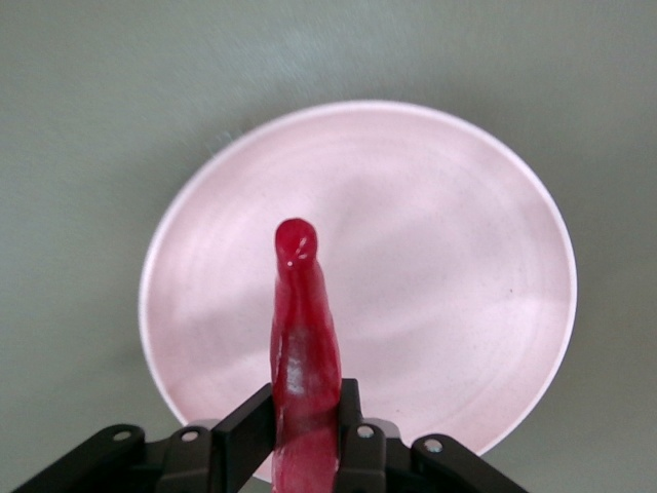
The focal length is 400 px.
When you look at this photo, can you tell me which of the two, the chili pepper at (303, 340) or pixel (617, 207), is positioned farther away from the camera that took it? Pixel (617, 207), by depth.
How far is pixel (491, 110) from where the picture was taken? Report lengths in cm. 17.8cm.
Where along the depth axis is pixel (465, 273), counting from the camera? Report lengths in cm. 19.7cm, roughly.
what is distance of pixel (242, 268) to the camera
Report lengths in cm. Looks like 19.0cm.
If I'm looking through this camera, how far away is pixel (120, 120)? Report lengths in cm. Depth: 16.9cm.
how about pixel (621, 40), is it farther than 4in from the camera Yes.
